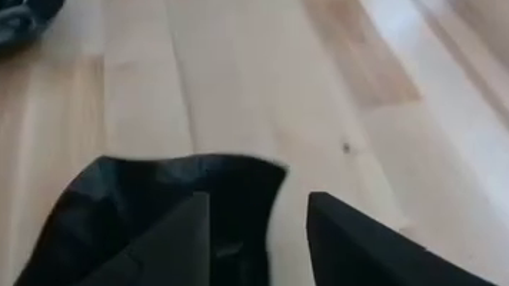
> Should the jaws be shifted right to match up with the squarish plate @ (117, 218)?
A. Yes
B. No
B
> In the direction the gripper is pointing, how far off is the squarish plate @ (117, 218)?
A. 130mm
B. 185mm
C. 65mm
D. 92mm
C
